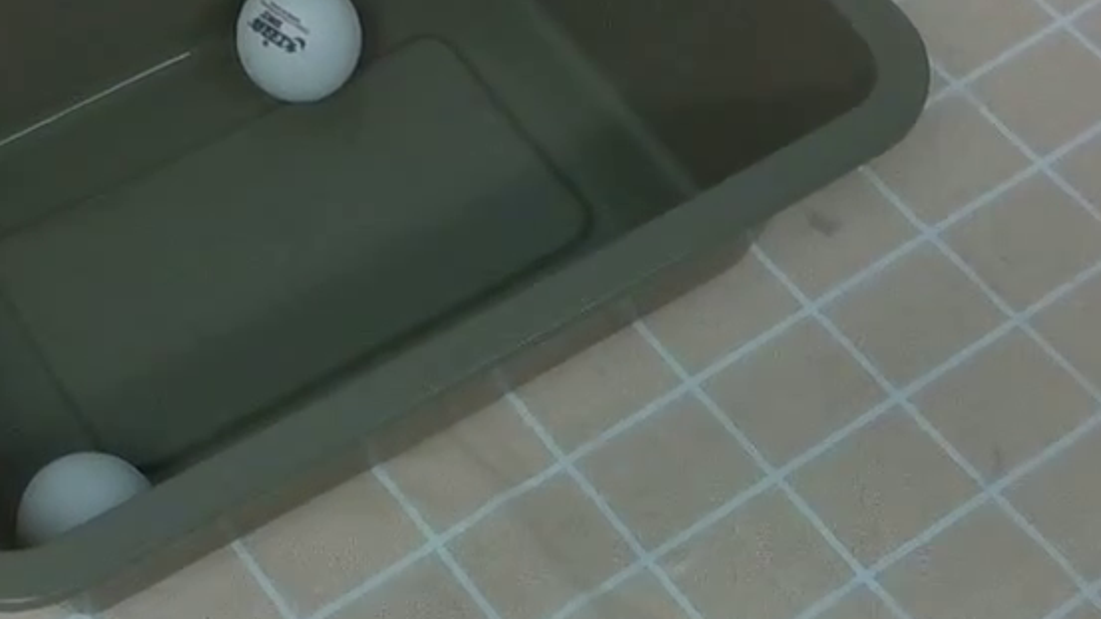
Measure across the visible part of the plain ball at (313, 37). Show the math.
Real size ≈ 4.0 cm
Opposite edges: (235, 37), (361, 37)
Apparent size = 361 − 235 = 126 px
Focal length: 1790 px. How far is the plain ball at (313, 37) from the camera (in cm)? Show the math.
Depth = focal length × real size ÷ apparent size = 1790 × 4.0 ÷ 126 = 56.8 cm
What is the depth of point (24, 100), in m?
0.583
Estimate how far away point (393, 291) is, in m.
0.564
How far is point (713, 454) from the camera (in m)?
0.544
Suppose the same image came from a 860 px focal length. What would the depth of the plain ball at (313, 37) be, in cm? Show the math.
Depth = focal length × real size ÷ apparent size = 860 × 4.0 ÷ 126 = 27.3 cm
